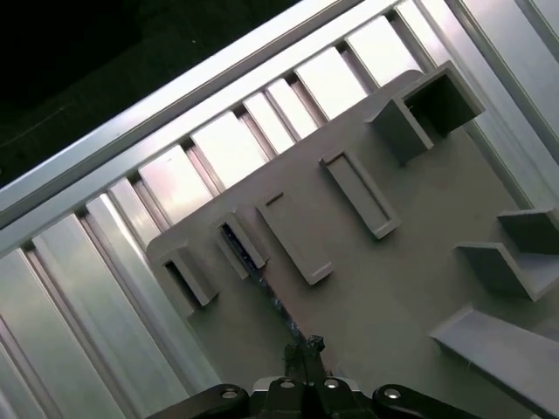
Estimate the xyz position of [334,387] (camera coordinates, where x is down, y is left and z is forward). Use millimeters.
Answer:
(59, -19, 117)

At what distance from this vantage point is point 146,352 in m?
0.21

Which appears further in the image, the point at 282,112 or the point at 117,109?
the point at 117,109

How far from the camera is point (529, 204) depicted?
0.720 ft

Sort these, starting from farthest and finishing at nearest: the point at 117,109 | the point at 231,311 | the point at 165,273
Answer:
the point at 117,109 > the point at 231,311 > the point at 165,273

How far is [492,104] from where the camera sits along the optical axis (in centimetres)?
22.4

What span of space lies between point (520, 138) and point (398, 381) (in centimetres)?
17.3

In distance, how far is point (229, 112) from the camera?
221 mm

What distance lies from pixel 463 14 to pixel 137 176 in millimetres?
239

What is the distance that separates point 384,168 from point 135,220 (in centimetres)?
15.8

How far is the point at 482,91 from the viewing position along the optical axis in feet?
0.74

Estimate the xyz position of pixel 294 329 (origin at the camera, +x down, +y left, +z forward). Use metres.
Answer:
(0.068, -0.010, 0.203)

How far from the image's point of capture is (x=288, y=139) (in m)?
0.22

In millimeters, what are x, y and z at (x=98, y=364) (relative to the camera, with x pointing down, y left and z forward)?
(93, 111, 211)

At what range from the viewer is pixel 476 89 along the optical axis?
0.22 m

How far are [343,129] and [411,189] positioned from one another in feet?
0.18

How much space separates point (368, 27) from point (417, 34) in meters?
0.03

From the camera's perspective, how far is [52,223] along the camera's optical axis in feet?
0.71

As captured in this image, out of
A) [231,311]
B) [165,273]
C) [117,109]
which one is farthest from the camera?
[117,109]

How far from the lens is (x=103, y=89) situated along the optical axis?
1020mm

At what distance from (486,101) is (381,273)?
0.13m

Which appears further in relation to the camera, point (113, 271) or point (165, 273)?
point (113, 271)
